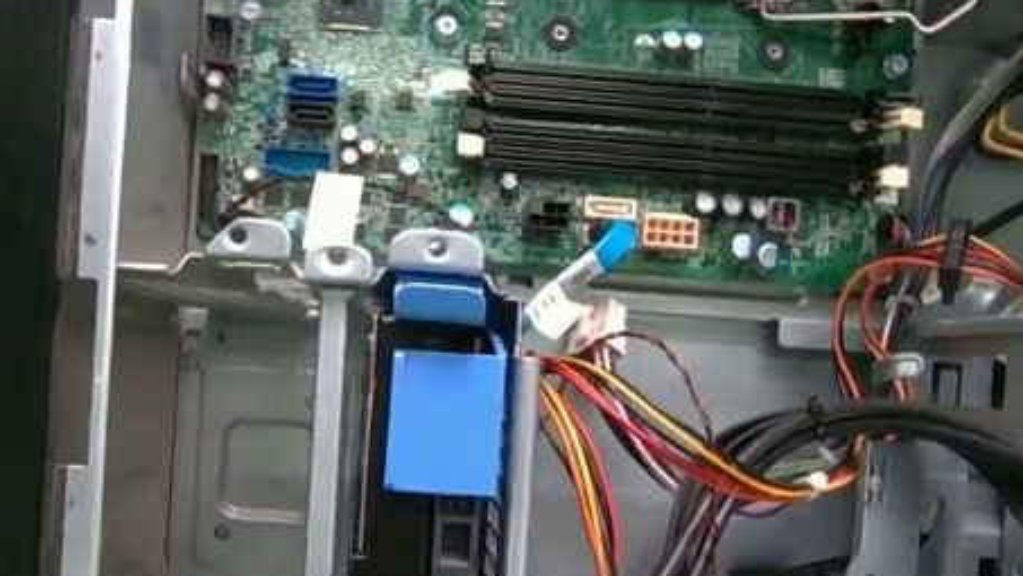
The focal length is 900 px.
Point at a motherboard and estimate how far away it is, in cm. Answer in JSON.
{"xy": [493, 16], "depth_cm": 30.5}
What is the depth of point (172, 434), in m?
0.310
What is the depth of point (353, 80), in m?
0.303
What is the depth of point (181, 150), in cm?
28.3
